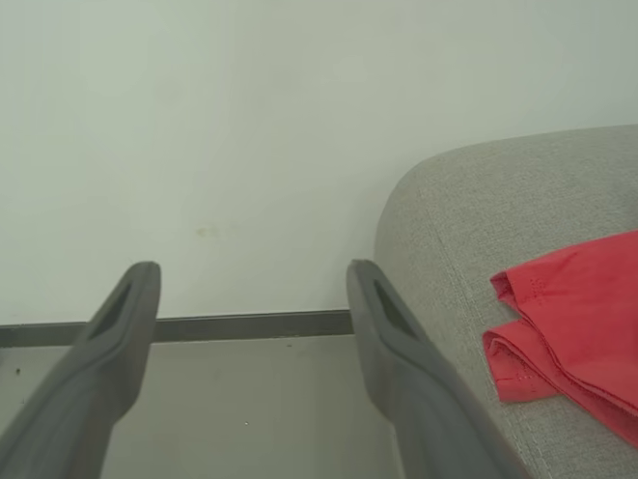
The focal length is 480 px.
[request] What is the distance between the camera and the point at [89, 372]? [centimetres] Roughly is fine.
[reply] 8 cm
[request] What is the depth value of the point at [265, 338]? [centimetres] Roughly is fine.
[reply] 76 cm
[request] Okay, the point at [189, 203] versus the point at [611, 127]: which one's closer to the camera?
[reply] the point at [611, 127]
[request] Does the point at [557, 345] appear closer to the camera than the point at [240, 304] in this picture? Answer yes or no.
[reply] yes
[request] Checking: how far is the point at [338, 247] from my camera right now? [centimetres] Roughly is fine.
[reply] 67 cm
[request] How far apart, point to point, are the point at [611, 127] and the point at [338, 247]? [centimetres] Roughly is fine.
[reply] 34 cm
